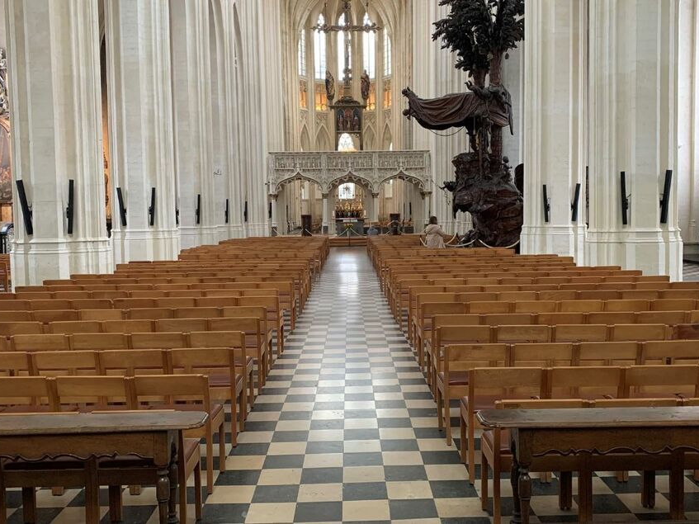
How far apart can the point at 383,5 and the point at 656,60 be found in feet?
150

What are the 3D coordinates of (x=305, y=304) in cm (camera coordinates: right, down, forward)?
(-93, 90, 1359)

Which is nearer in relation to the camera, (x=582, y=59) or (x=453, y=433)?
(x=453, y=433)

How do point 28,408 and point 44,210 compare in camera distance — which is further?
point 44,210

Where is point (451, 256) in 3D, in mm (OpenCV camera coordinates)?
(2262, -128, 14072)

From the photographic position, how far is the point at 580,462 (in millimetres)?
3213

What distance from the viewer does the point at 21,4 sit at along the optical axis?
36.9 feet

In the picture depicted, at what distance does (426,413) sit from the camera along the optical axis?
5912 millimetres

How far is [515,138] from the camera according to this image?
89.2 feet

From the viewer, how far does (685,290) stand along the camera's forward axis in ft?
24.2

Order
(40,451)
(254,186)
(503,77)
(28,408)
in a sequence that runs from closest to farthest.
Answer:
(40,451) < (28,408) < (503,77) < (254,186)

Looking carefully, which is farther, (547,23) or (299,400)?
(547,23)

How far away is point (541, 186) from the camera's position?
16039 millimetres

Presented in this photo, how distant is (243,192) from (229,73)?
5892 mm

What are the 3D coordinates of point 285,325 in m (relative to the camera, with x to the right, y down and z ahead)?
(-1.13, 1.12, 11.15)

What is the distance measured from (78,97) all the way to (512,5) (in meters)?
13.6

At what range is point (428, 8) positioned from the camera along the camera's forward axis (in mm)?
36379

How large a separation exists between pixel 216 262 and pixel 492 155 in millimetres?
10053

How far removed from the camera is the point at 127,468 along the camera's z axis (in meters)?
3.38

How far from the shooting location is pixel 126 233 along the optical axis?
1608cm

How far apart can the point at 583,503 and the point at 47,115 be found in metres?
11.2

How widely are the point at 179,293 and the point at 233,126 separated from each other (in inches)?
889

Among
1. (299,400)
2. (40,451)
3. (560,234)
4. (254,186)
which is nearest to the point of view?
(40,451)
